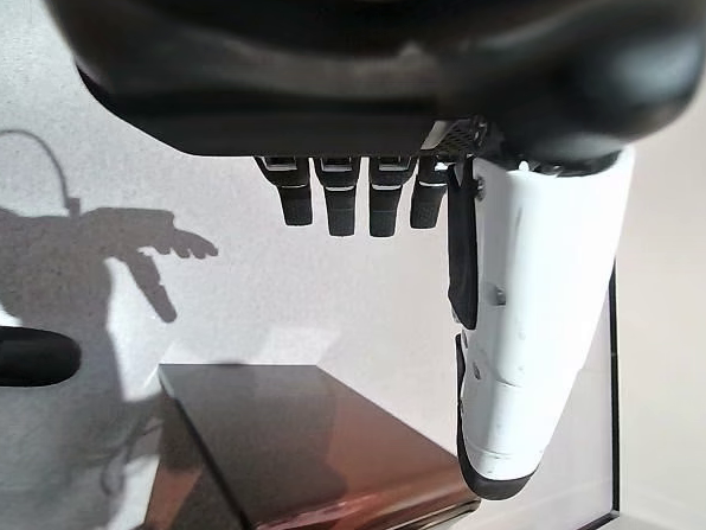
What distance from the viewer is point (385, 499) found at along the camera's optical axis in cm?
34.0

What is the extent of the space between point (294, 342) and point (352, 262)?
184mm

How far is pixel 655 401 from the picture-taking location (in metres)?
1.200

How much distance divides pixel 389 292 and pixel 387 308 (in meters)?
0.034

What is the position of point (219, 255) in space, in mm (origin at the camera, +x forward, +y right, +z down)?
(591, -203, -14)

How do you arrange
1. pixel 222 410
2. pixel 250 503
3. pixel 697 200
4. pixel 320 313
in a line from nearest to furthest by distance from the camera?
pixel 250 503 → pixel 222 410 → pixel 320 313 → pixel 697 200

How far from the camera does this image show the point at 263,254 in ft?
2.075

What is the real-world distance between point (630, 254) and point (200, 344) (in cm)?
132.0

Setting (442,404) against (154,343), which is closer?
(154,343)

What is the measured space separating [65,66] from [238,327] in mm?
409

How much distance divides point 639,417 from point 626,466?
0.183 meters

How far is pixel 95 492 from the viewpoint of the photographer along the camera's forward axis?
49.5cm

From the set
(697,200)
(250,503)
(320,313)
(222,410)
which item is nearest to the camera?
(250,503)

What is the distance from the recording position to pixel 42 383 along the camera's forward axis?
45.5 centimetres

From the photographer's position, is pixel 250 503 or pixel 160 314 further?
pixel 160 314

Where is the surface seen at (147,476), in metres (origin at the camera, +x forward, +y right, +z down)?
(0.530, -0.277, 0.284)

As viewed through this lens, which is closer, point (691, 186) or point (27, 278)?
point (27, 278)

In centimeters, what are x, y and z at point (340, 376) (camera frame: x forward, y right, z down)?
(71.7, -2.3, 20.7)

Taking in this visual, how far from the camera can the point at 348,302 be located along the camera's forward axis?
728 millimetres

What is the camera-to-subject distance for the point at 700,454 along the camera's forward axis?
3.687 ft

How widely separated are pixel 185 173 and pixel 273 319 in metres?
0.260

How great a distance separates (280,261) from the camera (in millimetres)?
648

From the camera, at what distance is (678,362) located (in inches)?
45.21
